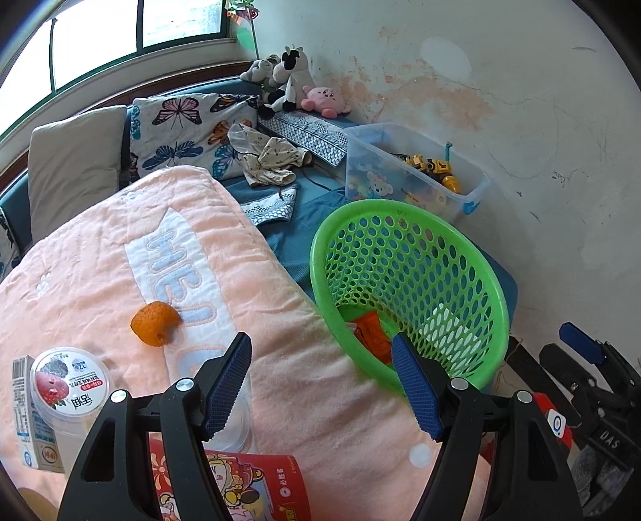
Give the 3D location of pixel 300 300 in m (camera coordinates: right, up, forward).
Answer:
(-0.018, -0.026, 0.229)

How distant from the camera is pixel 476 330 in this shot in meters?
0.284

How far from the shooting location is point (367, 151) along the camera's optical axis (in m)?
0.646

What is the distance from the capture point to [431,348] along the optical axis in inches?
14.70

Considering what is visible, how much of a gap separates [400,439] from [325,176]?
2.998 ft

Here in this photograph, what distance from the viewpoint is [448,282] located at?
0.355 m

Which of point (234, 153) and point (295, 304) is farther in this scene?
point (234, 153)

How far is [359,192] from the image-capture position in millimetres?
776

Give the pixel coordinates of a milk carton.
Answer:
(28, 417)

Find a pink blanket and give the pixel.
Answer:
(100, 257)

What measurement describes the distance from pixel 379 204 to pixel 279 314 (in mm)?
204

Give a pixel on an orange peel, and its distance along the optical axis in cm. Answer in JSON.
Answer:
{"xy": [155, 323], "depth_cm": 17.1}

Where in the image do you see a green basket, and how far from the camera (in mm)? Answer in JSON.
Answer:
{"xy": [481, 281], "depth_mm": 300}

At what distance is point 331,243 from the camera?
0.906ft

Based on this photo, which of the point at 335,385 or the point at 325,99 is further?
the point at 325,99

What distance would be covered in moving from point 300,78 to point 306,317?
1.109 metres

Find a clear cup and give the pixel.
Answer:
(236, 421)

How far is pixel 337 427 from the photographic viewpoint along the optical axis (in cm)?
16.2

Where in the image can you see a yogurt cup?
(68, 385)

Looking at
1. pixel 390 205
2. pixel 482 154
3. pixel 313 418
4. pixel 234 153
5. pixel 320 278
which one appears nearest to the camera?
pixel 313 418

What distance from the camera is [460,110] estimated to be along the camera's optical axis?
1.902 feet

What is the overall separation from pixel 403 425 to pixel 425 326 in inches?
10.74

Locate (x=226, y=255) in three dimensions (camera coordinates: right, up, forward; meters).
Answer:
(-0.101, 0.019, 0.253)
